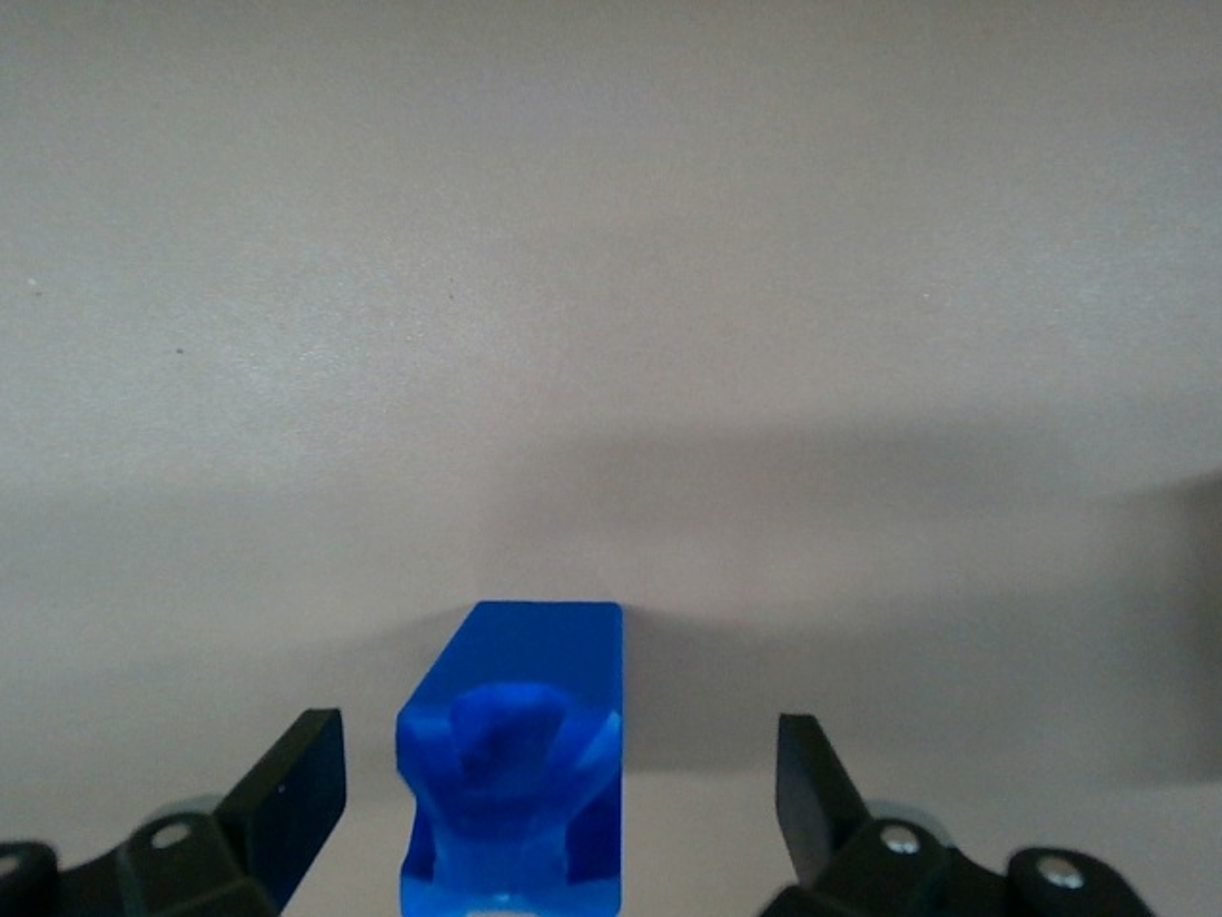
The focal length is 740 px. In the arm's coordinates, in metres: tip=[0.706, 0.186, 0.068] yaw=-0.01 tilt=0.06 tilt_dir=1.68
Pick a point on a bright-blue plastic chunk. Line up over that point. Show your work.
Bright-blue plastic chunk: at (510, 726)
Going straight down, the gripper lands at: (573, 712)
Gap right in the image: about -0.012 m
Gap up in the image: about 0.001 m
Image right, in the arm's axes = (cos(yaw), sin(yaw)) = (cos(-0.01), sin(-0.01)) = (1.000, -0.010)
Image up, in the arm's axes = (-sin(yaw), cos(yaw)) = (0.010, 1.000)
Move = gap right * image right + gap up * image up = -0.012 * (1.000, -0.010) + 0.001 * (0.010, 1.000) = (-0.012, 0.001) m
Goal = tip + move = (0.706, 0.186) + (-0.012, 0.001) = (0.694, 0.187) m
Length of the move = sqrt((-0.012)^2 + 0.001^2) = 0.012 m
Lined up to begin with (within 0.02 m)? 0.012 < 0.02, so yes
